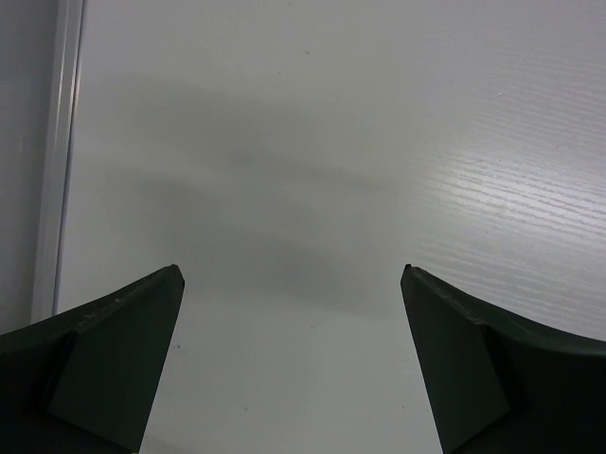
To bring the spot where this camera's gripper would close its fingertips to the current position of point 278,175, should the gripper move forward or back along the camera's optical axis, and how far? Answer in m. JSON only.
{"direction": "forward", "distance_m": 0.098}

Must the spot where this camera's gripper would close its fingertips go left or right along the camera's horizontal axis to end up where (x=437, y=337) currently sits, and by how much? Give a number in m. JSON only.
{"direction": "right", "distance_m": 0.045}

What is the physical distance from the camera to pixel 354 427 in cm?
26.3

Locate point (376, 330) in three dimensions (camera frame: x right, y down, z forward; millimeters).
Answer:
(47, 69, 250)

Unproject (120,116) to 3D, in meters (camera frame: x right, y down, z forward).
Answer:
(-0.133, -0.079, 0.263)

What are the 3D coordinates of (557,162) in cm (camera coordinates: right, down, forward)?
(14.6, -3.8, 21.4)

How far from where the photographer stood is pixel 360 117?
0.232m

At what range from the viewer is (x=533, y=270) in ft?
0.738

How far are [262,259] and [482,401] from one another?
19.0cm

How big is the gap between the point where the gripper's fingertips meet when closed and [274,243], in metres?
0.107

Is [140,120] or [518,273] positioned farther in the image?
[140,120]

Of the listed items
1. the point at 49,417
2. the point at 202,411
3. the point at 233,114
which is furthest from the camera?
the point at 202,411

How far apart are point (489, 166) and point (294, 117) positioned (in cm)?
12.4

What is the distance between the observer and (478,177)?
223 millimetres

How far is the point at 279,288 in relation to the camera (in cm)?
25.9

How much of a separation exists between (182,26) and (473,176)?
0.212 meters

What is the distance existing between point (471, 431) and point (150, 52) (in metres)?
0.277

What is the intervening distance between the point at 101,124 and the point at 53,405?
0.243m

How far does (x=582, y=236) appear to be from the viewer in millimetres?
217

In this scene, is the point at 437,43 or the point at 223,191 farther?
the point at 223,191

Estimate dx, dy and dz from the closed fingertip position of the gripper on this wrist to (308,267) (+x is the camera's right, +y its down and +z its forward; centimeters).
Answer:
(0.8, 0.8, 10.3)

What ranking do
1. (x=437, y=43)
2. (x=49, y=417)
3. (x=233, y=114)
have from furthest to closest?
(x=233, y=114), (x=437, y=43), (x=49, y=417)

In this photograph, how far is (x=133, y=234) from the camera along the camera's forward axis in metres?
0.275

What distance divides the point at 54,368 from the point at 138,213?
214 mm

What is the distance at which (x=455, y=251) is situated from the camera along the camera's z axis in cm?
23.2

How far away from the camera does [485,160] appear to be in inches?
8.71

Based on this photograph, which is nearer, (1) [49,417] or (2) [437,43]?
(1) [49,417]
